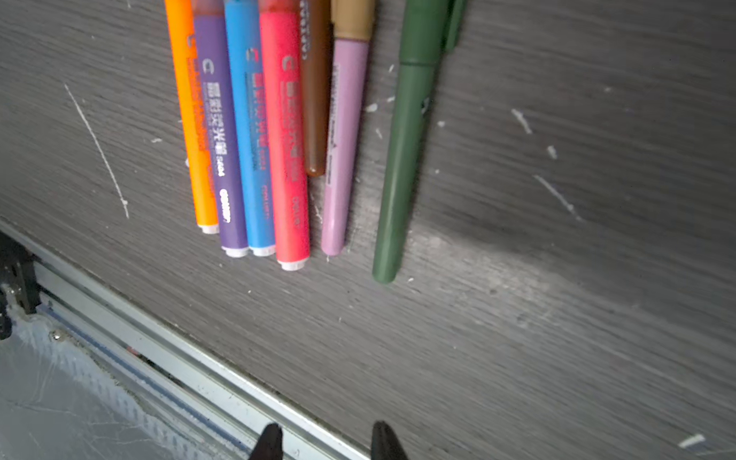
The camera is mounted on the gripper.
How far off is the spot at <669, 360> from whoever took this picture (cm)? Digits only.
13.4
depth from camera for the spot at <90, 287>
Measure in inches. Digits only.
9.8
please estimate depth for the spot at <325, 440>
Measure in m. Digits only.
0.211
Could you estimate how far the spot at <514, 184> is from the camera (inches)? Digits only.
5.2
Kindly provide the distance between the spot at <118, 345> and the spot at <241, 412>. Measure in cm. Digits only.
12.3
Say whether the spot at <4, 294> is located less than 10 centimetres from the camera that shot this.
no
